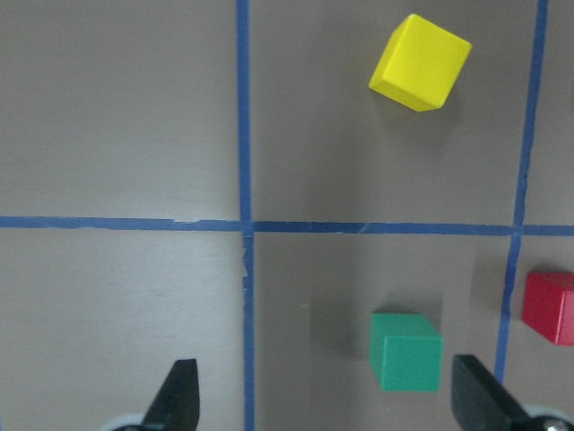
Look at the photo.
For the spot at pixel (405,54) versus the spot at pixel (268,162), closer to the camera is the spot at pixel (405,54).
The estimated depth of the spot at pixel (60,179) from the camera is 0.355 meters.
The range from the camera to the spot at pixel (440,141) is 0.359 meters.
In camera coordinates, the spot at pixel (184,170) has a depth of 0.356 meters.
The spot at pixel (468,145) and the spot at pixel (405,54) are 0.111 meters apart.
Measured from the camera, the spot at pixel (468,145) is 0.360 meters away.
